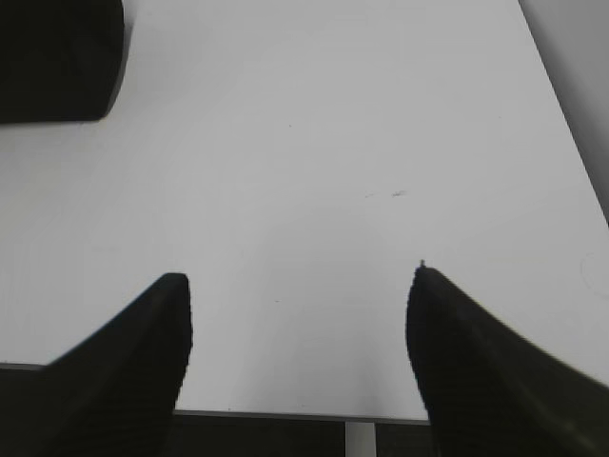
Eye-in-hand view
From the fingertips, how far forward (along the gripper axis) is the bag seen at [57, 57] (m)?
0.309 metres.
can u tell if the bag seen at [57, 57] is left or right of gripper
Left.
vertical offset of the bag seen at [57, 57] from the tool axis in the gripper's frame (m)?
0.028 metres up.
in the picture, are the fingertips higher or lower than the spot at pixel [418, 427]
Higher.
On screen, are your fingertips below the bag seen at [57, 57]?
Yes.
